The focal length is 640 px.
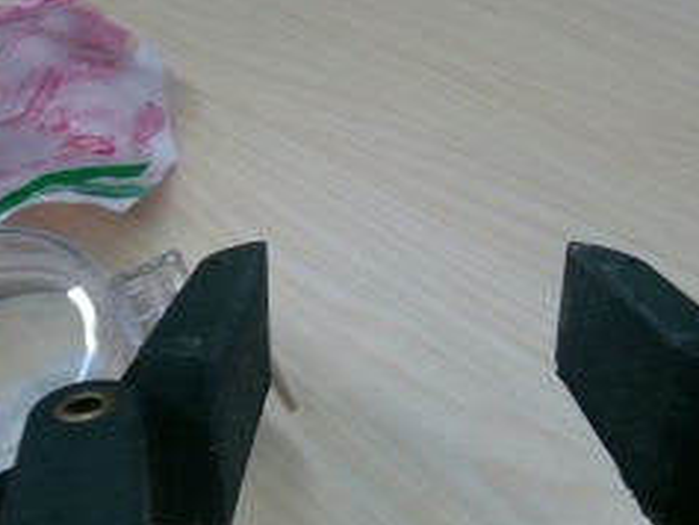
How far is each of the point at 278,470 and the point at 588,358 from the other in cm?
16.4

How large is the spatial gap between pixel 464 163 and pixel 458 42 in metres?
0.10

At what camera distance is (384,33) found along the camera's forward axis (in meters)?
0.39

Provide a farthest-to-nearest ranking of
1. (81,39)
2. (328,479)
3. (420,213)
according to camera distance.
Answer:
1. (81,39)
2. (420,213)
3. (328,479)

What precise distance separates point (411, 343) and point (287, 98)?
17.0cm

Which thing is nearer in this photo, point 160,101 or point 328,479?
point 328,479

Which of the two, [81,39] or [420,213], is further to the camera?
[81,39]

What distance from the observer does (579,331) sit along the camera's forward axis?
9.4 cm

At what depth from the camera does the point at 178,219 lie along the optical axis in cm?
30.9

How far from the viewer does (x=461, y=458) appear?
229 millimetres

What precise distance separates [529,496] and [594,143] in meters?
0.18

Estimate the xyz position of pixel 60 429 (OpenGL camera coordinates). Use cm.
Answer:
(-2.8, -1.6, -6.4)

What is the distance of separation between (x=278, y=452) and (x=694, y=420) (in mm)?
185

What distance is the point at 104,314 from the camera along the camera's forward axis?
166 mm

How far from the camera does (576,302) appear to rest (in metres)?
0.10

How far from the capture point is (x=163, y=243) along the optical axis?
0.30m

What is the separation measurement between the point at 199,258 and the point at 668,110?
251mm

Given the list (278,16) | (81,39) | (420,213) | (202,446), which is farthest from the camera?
(278,16)

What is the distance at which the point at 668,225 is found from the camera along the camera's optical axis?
285 mm

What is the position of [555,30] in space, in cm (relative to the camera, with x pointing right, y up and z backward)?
(12.4, 14.0, -38.0)

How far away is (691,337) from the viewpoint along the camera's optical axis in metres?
0.07

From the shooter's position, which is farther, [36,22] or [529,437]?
[36,22]

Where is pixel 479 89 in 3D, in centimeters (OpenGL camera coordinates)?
(7.2, 9.6, -35.2)
